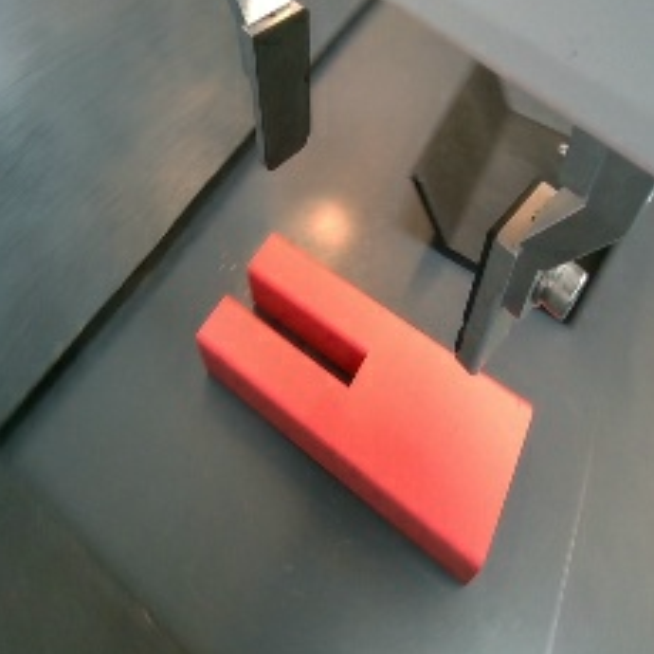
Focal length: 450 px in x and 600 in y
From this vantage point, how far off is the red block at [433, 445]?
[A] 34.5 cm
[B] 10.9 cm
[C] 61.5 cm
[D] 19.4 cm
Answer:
[D] 19.4 cm
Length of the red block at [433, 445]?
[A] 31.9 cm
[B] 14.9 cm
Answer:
[B] 14.9 cm
